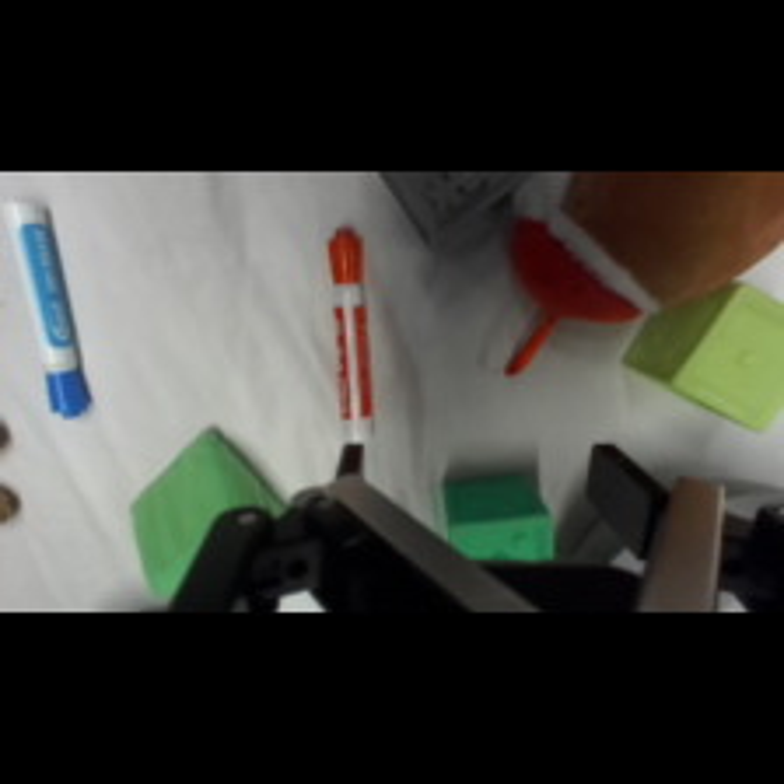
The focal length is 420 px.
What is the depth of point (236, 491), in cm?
24.9
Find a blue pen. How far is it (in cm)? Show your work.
Location: (43, 309)
Endpoints: (25, 204), (73, 416)
Size in the image = sqrt((73 - 25)^2 + (416 - 204)^2) = 217 px
True size: about 12.1 cm
Distance = focal length * true size / size in the image = 420 * 12.1 / 217 = 23.4 cm
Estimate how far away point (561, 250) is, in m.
0.199
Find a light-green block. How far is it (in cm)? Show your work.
Location: (722, 355)
Endpoints: (694, 400), (748, 286)
Size in the image = sqrt((748 - 694)^2 + (400 - 286)^2) = 126 px
True size: about 5.3 cm
Distance = focal length * true size / size in the image = 420 * 5.3 / 126 = 17.7 cm
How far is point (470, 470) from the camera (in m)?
0.268
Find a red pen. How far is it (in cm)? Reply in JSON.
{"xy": [351, 334], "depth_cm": 23.7}
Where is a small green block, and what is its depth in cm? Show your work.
Location: (495, 509)
Endpoints: (446, 514), (547, 514)
Size in the image = 547 - 446 = 101 px
True size: about 5.3 cm
Distance = focal length * true size / size in the image = 420 * 5.3 / 101 = 22.0 cm
